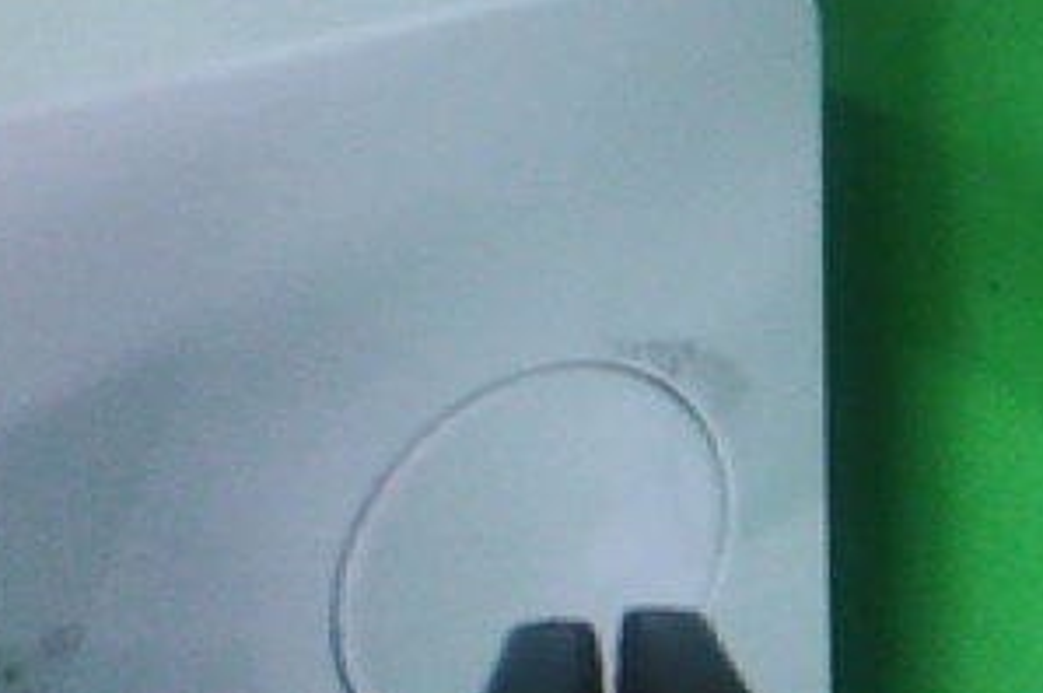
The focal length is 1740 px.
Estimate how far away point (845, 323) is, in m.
0.170
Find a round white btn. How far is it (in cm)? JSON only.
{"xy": [467, 530], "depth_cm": 13.4}
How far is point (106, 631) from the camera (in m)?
0.122
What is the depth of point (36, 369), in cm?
11.3
